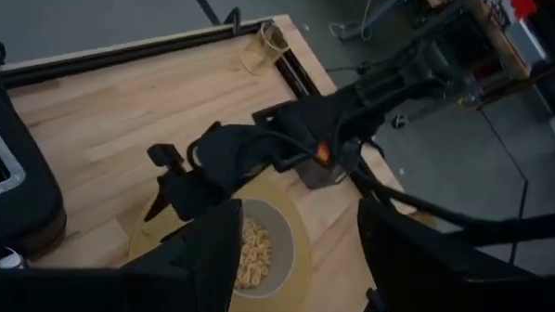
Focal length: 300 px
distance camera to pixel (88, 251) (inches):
17.1
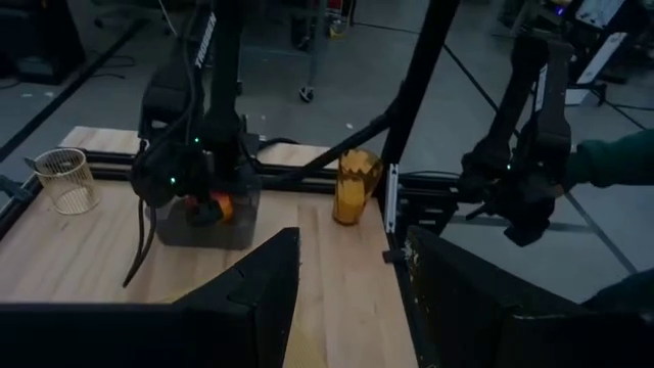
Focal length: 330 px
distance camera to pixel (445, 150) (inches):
104.8
